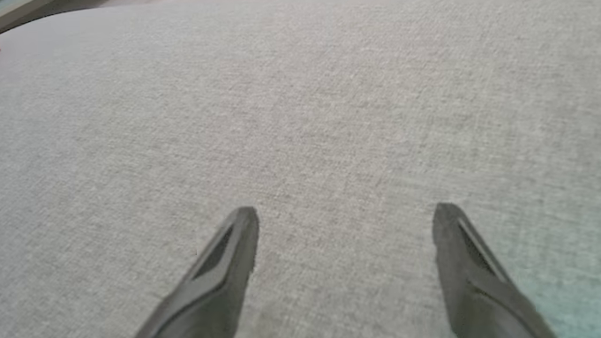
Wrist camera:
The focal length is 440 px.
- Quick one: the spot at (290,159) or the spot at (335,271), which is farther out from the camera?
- the spot at (290,159)
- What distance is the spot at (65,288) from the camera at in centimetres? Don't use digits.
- fourteen centimetres
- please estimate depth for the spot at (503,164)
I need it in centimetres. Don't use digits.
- twelve centimetres
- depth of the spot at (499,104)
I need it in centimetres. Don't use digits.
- fourteen centimetres
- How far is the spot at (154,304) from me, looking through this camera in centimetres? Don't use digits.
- twelve centimetres
